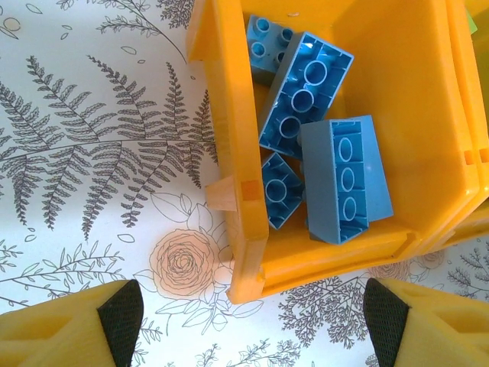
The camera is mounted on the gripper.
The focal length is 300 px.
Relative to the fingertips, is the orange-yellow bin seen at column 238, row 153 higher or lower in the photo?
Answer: Higher.
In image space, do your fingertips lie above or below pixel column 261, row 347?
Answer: Above.
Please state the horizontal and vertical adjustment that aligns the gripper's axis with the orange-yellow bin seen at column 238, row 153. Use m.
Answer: 0.005 m left and 0.035 m up.
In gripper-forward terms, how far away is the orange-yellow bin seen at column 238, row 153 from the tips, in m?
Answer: 0.033 m.
